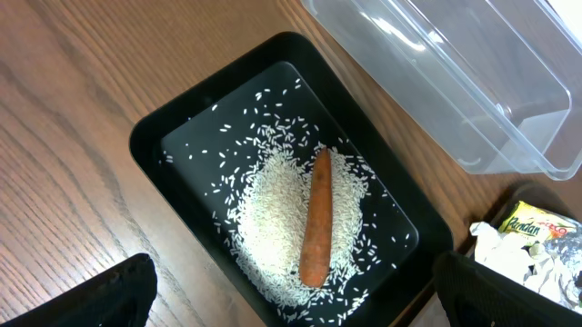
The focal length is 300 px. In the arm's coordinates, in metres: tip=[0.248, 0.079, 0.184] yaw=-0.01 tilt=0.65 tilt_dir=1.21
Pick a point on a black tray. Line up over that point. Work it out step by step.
Black tray: at (285, 60)
Spot straight below the gripper: (240, 227)
Error right in the image ~ 0.039 m
Error up in the image ~ 0.169 m
Image right, in the arm's axes = (cos(yaw), sin(yaw)) = (cos(-0.01), sin(-0.01)) = (1.000, -0.010)
Image up, in the arm's axes = (-sin(yaw), cos(yaw)) = (0.010, 1.000)
Move = error right * image right + error up * image up = 0.039 * (1.000, -0.010) + 0.169 * (0.010, 1.000) = (0.041, 0.169) m
Goal = tip + move = (0.248, 0.079) + (0.041, 0.169) = (0.289, 0.248) m
Distance to move = sqrt(0.041**2 + 0.169**2) = 0.174 m
Lined up before the move (within 0.02 m)? 0.174 >= 0.02, so no
